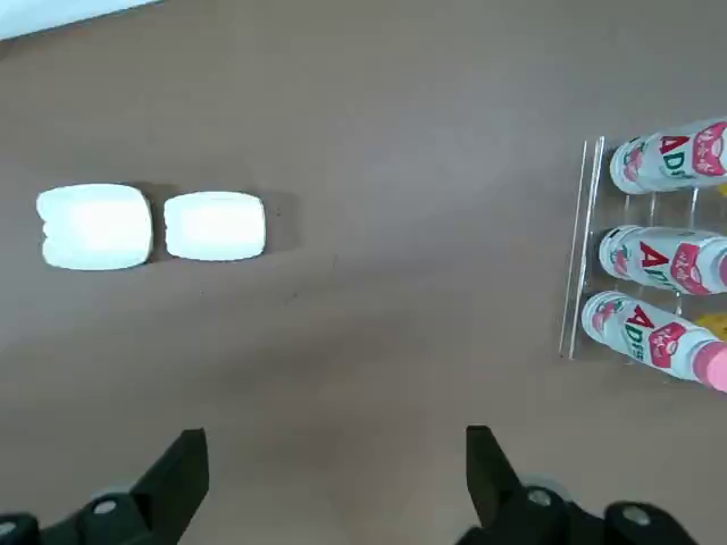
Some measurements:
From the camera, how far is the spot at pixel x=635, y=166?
48.2 centimetres

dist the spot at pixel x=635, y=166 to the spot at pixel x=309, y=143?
38.9 centimetres

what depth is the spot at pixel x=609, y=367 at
59.7 centimetres

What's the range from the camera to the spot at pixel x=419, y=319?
60.5 centimetres

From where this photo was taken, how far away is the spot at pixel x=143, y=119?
59.1 centimetres

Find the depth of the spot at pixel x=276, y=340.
62.1 centimetres

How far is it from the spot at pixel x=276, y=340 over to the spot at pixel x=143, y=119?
35.0 centimetres

